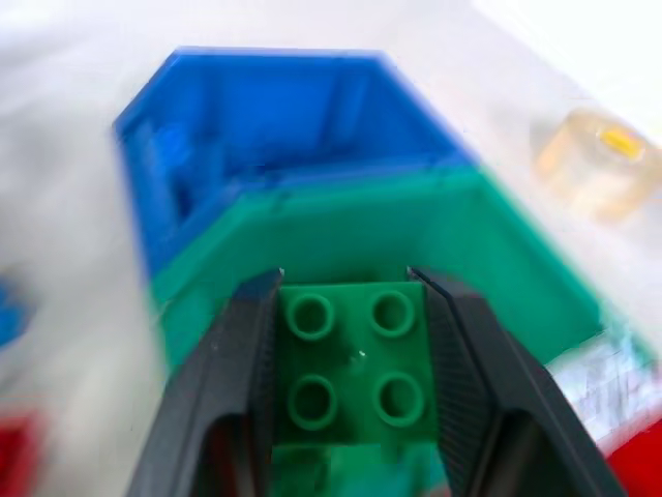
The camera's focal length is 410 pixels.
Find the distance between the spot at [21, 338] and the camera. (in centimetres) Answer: I'd estimate 20 cm.
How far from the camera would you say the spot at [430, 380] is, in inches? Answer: I'd estimate 3 in.
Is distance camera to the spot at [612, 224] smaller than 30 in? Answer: Yep.
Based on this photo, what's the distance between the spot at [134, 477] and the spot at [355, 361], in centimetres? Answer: Close to 4 cm.
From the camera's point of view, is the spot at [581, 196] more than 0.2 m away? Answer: Yep.
